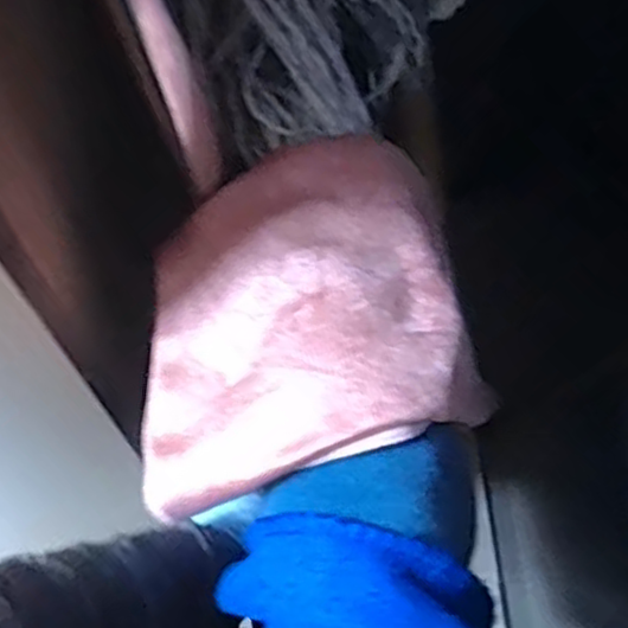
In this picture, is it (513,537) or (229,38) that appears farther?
(513,537)

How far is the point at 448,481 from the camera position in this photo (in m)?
1.101

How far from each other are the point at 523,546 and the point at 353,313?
923 millimetres

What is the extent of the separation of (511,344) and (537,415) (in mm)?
103

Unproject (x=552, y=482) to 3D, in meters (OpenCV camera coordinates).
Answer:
(0.308, 0.218, 1.066)

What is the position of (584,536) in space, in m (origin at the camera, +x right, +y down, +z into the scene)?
(0.346, 0.285, 1.056)

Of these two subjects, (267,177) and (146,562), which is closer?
(267,177)

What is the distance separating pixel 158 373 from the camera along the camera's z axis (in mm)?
283

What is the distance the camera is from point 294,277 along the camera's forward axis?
26.1cm

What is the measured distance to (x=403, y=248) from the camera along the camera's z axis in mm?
271

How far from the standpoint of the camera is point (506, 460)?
3.542ft

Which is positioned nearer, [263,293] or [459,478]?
[263,293]

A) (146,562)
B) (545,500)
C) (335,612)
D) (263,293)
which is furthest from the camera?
(545,500)

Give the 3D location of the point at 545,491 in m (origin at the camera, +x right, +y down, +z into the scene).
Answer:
(0.301, 0.230, 1.072)

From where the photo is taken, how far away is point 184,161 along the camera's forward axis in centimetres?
27.4

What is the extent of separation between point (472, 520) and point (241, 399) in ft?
3.009

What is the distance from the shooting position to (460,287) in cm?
103.8

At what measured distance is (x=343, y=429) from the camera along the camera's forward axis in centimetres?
23.8

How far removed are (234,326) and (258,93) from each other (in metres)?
0.079

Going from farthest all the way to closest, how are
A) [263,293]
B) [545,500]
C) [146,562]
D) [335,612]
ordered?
[545,500] → [146,562] → [263,293] → [335,612]

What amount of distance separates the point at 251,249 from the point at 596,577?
0.950 m

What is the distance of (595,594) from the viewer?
1.066m

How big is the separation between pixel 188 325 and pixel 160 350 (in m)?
0.014
